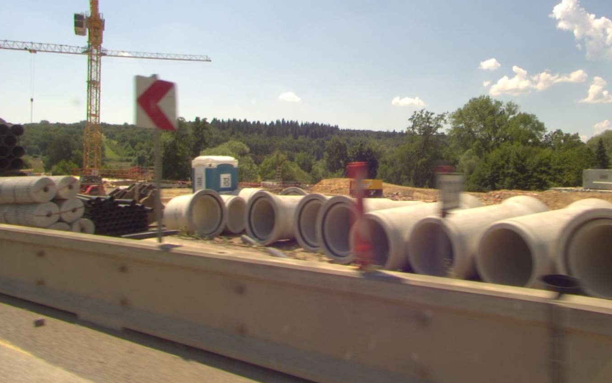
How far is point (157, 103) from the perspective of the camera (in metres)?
4.69

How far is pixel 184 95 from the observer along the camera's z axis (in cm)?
497

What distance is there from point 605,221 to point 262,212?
27.4 ft

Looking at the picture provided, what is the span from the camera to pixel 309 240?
417 inches

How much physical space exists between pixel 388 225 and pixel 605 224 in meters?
3.22

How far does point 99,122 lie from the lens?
81310 millimetres

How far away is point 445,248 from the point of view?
796cm

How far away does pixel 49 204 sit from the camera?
900 centimetres

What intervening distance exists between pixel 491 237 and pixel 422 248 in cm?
130

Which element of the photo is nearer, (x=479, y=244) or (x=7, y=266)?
(x=7, y=266)

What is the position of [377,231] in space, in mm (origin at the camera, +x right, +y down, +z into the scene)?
(1396, 736, 8536)

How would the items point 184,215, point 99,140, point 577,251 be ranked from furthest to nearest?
point 99,140 > point 184,215 > point 577,251

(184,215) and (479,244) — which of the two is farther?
(184,215)

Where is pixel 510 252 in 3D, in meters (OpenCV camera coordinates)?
(3.36, 0.96, 7.08)

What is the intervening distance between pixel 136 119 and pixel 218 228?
28.5ft

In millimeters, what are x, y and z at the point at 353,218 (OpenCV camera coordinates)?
(1078, 582, 10017)

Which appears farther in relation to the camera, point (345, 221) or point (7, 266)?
point (345, 221)

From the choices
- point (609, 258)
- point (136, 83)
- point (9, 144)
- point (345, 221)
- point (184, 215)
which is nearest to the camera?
point (136, 83)

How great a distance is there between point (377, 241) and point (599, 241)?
377 cm

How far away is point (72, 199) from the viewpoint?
940cm

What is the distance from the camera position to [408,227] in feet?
25.2

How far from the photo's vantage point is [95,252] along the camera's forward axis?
467 cm

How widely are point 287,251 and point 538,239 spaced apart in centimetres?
589
